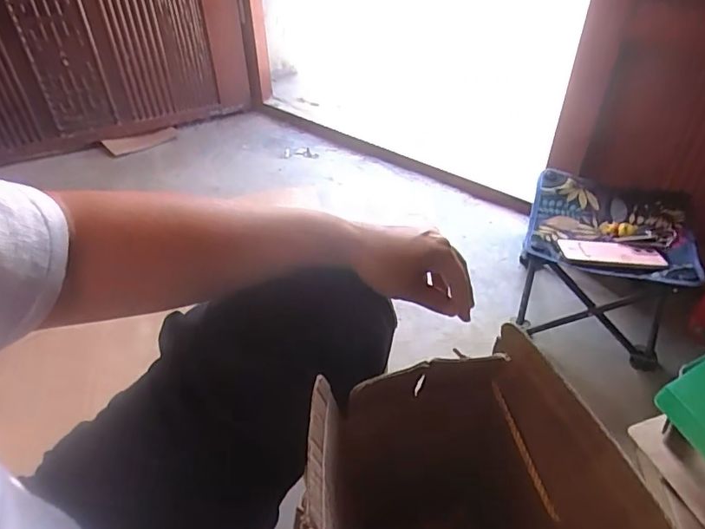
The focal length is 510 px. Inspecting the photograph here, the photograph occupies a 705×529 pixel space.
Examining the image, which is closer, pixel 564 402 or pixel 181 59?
pixel 564 402

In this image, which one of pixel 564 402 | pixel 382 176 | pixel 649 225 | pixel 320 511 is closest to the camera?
pixel 320 511

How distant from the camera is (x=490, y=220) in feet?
4.080

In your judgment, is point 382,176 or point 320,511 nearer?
point 320,511

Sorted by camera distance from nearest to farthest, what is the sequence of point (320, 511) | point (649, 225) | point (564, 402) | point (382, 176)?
point (320, 511)
point (564, 402)
point (649, 225)
point (382, 176)

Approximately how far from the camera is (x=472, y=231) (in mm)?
1257

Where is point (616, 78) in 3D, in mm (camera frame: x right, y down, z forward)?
(503, -354, 955)

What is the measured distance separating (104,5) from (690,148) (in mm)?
1355

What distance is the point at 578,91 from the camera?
103.4 centimetres

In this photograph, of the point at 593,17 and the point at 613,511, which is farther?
the point at 593,17

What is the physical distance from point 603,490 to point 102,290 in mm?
363

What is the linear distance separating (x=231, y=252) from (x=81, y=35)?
1.167 meters

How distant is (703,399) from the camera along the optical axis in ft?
1.978

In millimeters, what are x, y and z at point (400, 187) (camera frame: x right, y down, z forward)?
(123, -196, 1303)

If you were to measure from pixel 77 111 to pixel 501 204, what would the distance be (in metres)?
1.113

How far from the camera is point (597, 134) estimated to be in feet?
3.489

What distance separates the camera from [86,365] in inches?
37.18

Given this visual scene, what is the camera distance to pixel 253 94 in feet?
5.080

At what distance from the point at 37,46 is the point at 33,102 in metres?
0.171

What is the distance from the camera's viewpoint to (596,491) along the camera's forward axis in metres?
0.345

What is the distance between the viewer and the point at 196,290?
0.381 metres

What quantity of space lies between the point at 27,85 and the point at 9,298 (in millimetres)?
1280

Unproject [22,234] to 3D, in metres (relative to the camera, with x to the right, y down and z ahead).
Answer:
(-0.174, -0.016, 0.278)
